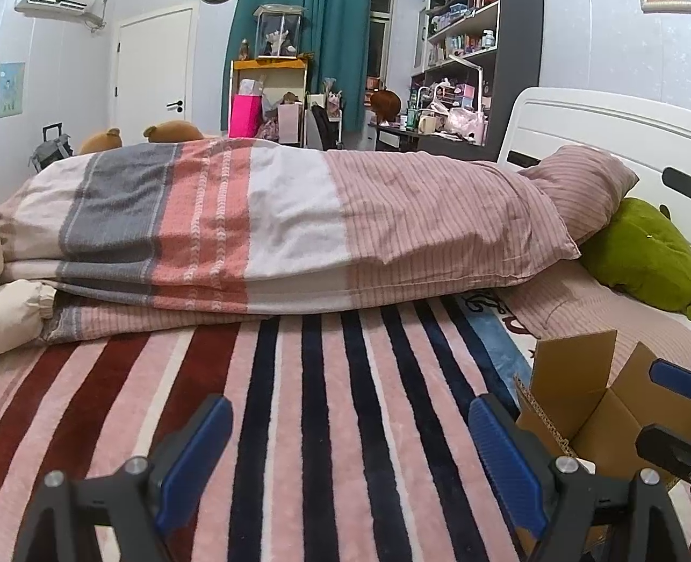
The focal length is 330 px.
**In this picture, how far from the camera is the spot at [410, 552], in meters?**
About 0.222 meters.

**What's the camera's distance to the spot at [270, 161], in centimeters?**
About 61.0 centimeters.

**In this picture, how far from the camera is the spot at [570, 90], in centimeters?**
About 85.9 centimeters.

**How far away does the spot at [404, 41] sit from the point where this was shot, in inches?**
About 91.3 inches.

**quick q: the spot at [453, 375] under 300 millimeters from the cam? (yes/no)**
No.

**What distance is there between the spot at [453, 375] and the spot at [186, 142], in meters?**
About 0.643 meters.

